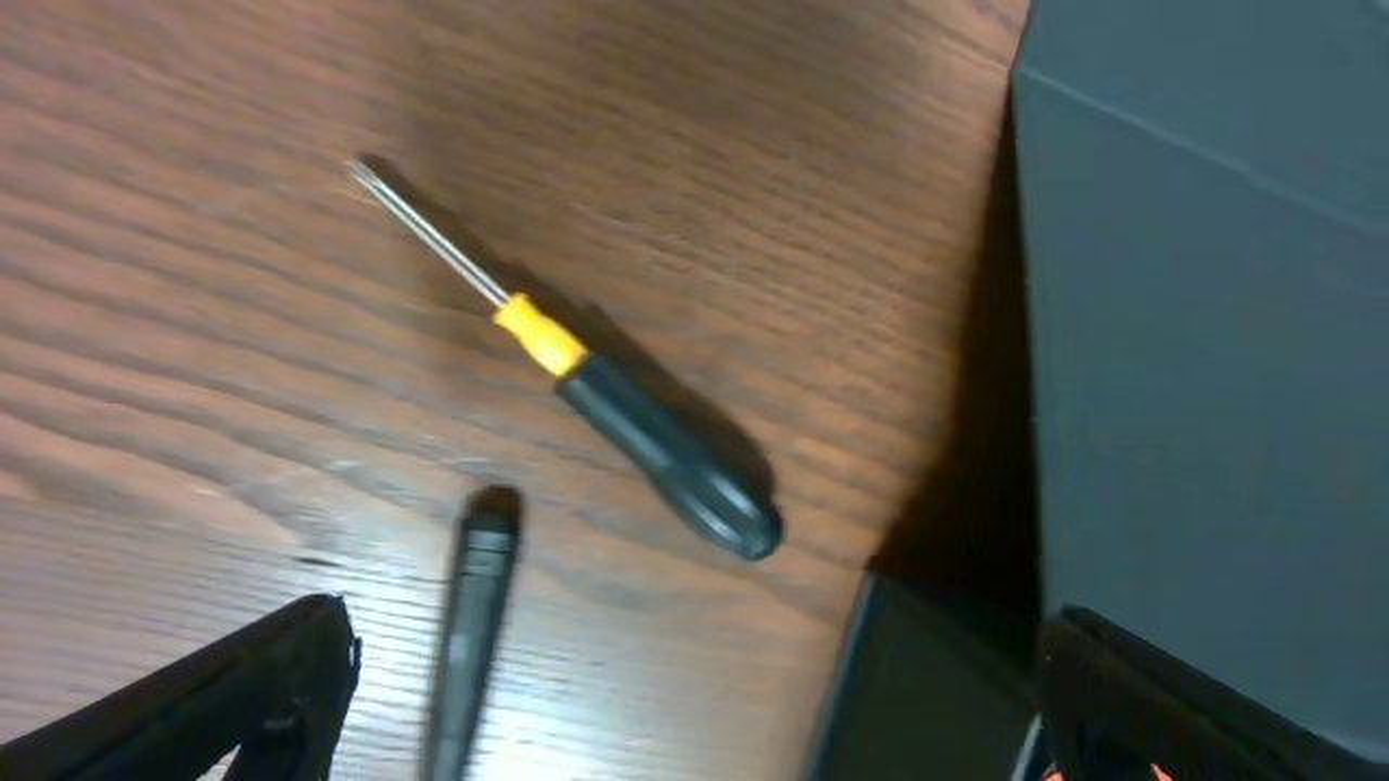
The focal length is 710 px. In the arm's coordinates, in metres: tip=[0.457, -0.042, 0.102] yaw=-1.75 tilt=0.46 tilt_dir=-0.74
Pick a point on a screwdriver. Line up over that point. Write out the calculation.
Screwdriver: at (710, 495)
Where the gripper would land: (596, 483)
Gap right in the image ~ 0.028 m
Gap up in the image ~ -0.001 m
Image right, in the arm's axes = (cos(yaw), sin(yaw)) = (cos(-1.75), sin(-1.75)) = (-0.178, -0.984)
Image up, in the arm's axes = (-sin(yaw), cos(yaw)) = (0.984, -0.178)
Move = gap right * image right + gap up * image up = 0.028 * (-0.178, -0.984) + (-0.001) * (0.984, -0.178) = (-0.006, -0.027) m
Target = tip + move = (0.457, -0.042) + (-0.006, -0.027) = (0.451, -0.069) m
Distance to move = sqrt((-0.006)**2 + (-0.027)**2) = 0.028 m
Lined up before moving (within 0.02 m)? 0.028 >= 0.02, so no
